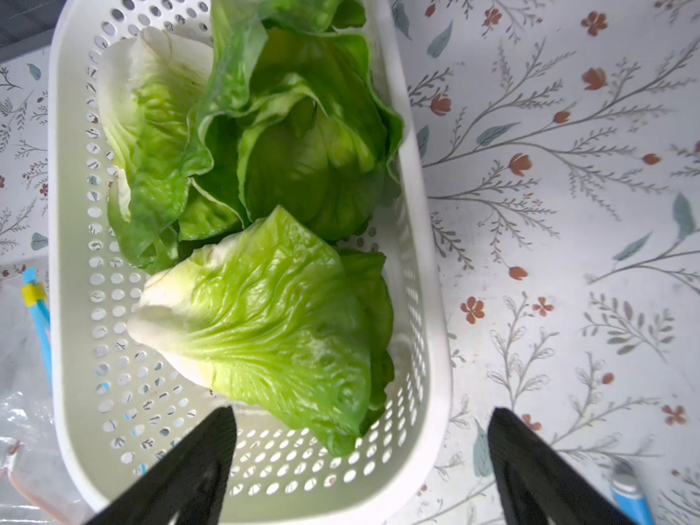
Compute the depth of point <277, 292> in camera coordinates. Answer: 0.140 m
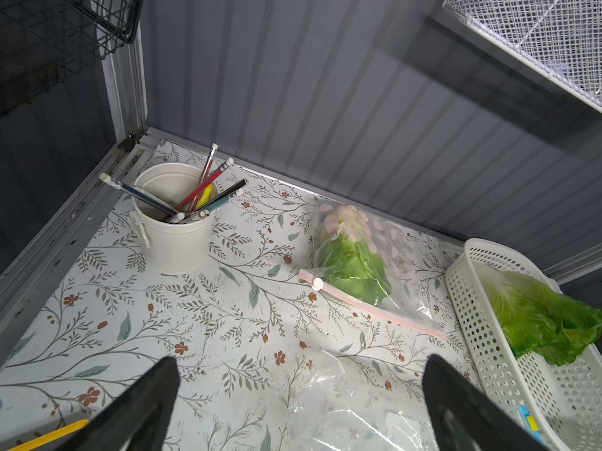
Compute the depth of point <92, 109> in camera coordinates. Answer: 0.414 m
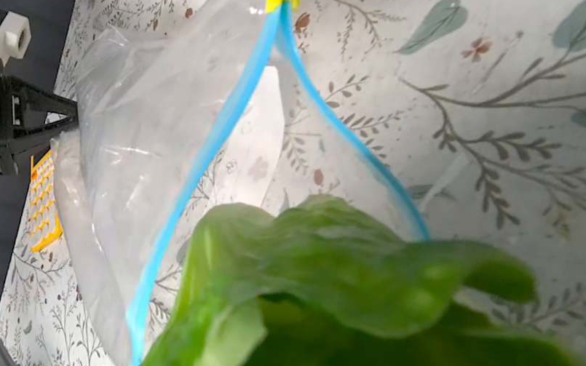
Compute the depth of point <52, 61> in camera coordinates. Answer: 0.715 m
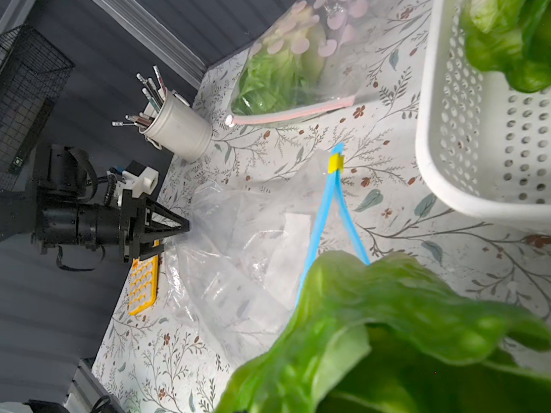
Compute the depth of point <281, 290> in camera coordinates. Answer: 0.407 m
